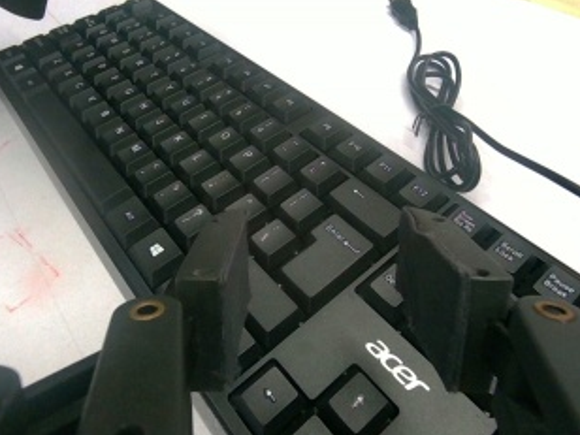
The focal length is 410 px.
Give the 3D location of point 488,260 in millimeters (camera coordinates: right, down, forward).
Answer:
(38, 8, 77)

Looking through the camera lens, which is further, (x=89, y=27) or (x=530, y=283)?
(x=89, y=27)

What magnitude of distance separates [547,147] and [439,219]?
16.9 centimetres

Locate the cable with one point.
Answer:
(451, 134)

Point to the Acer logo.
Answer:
[398, 368]

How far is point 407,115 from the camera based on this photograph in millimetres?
241

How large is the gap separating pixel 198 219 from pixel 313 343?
0.228 feet

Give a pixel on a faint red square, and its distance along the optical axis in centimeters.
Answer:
[10,270], 18.1 centimeters

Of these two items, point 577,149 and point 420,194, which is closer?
point 420,194

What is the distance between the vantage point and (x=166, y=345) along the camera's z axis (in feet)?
0.203

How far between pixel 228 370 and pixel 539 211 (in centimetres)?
17.8

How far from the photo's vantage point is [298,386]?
12.9 cm

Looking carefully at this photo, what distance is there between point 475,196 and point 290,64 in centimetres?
15.1

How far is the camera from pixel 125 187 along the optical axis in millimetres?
184

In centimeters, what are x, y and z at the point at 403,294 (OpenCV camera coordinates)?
(2.8, 1.9, 10.0)

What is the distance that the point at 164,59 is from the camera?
0.818ft

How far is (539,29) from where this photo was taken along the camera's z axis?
1.001 ft

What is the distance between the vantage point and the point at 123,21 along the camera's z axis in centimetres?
28.5

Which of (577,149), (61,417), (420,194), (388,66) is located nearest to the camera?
(61,417)

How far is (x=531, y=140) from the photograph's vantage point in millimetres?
227
